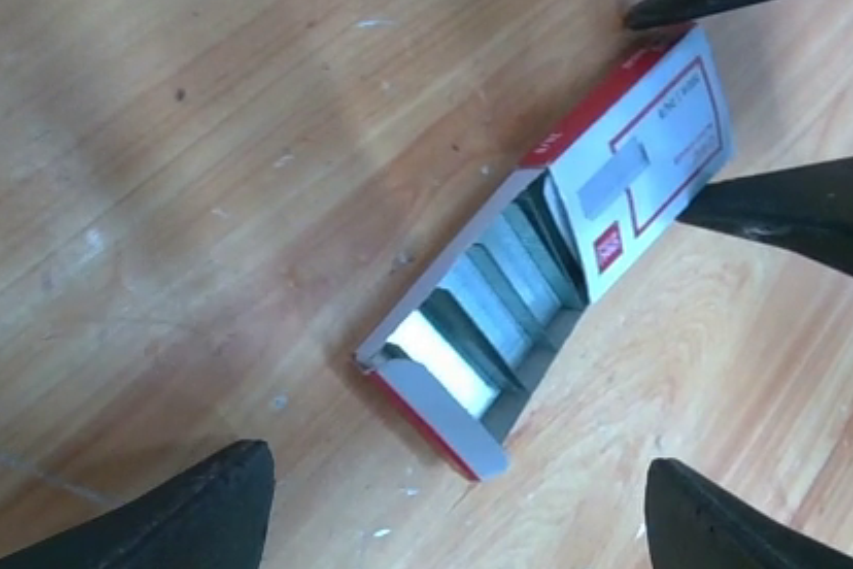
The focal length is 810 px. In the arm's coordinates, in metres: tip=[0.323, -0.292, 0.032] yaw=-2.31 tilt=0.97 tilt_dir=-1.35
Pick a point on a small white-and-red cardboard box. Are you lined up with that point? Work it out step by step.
Small white-and-red cardboard box: at (462, 353)
Spot straight below the gripper: (372, 440)
Gap right in the picture ~ 0.019 m
Gap up in the picture ~ 0.018 m
Picture right, in the arm's axes = (cos(yaw), sin(yaw)) = (cos(-2.31), sin(-2.31)) = (-0.674, -0.739)
Picture up, in the arm's axes = (-sin(yaw), cos(yaw)) = (0.739, -0.674)
Move = gap right * picture right + gap up * picture up = 0.019 * (-0.674, -0.739) + 0.018 * (0.739, -0.674) = (0.000, -0.026) m
New position = tip + move = (0.323, -0.292) + (0.000, -0.026) = (0.323, -0.318) m
Distance to move = sqrt(0.000**2 + (-0.026)**2) = 0.026 m
Lined up (within 0.02 m)? 0.026 >= 0.02, so no
